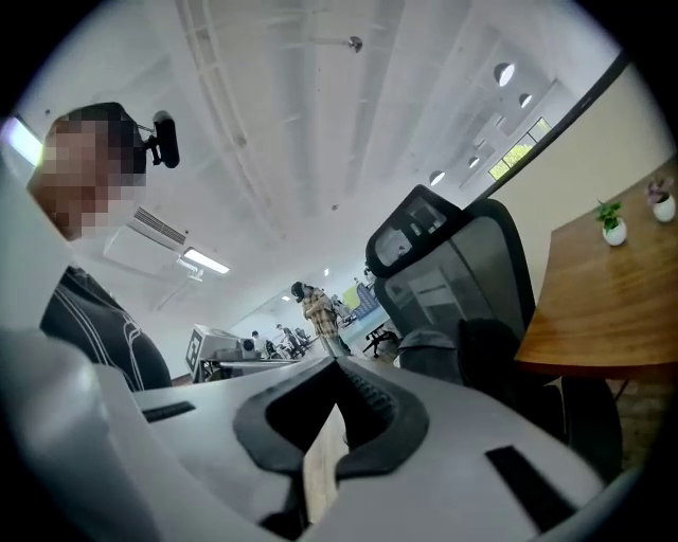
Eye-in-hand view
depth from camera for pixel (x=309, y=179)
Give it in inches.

approximately 115.2 inches

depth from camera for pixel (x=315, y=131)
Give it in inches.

approximately 82.8 inches

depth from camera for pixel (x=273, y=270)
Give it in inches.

approximately 162.2 inches

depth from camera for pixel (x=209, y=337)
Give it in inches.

approximately 6.9 inches

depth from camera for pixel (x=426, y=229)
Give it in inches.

approximately 17.1 inches

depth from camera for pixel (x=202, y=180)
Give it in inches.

approximately 66.8 inches

